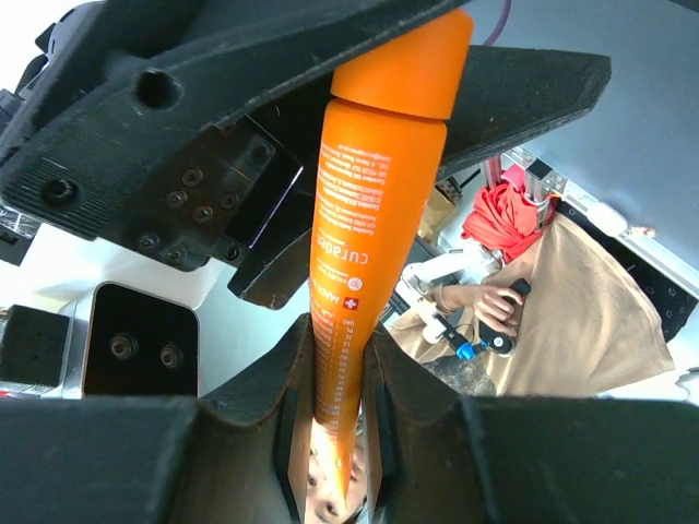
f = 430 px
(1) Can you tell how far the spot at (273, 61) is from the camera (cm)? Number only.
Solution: 8.2
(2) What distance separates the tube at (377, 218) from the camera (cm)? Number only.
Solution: 10.1
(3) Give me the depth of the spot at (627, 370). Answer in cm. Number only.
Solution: 87.8
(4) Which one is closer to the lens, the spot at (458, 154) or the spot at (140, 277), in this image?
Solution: spot at (458, 154)
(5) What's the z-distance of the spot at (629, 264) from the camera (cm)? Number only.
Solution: 85.8
